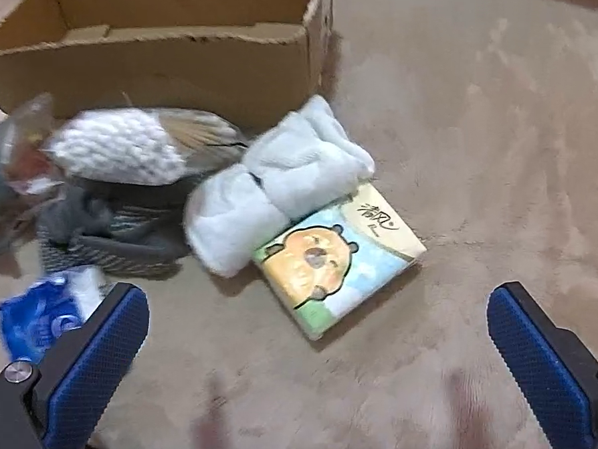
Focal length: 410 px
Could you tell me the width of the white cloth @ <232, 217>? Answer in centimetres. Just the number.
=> 4.1
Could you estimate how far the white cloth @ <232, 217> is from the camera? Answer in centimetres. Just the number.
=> 17.8
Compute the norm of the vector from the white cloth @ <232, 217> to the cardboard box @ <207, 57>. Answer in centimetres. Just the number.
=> 8.0
